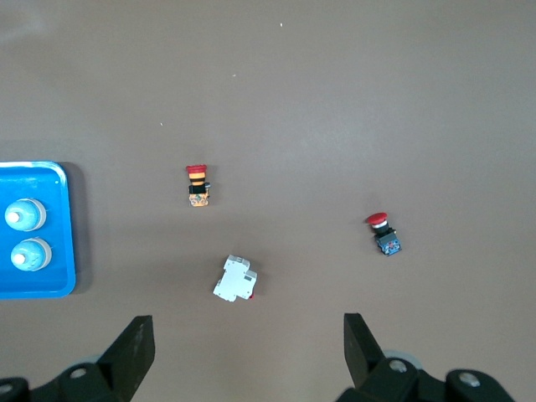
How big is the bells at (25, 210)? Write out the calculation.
Actual size ≈ 6.2 cm
Edge pixels: (25, 198), (25, 231)
Size in pixels = 231 − 198 = 33 px
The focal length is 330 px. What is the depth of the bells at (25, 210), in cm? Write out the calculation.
Depth = focal length × actual size ÷ size in pixels = 330 × 6.2 ÷ 33 = 62.0 cm
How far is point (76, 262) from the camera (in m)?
0.65
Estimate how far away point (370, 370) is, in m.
0.11
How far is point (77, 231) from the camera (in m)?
0.64
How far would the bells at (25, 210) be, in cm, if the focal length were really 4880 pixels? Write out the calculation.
Depth = focal length × actual size ÷ size in pixels = 4880 × 6.2 ÷ 33 = 916.8 cm
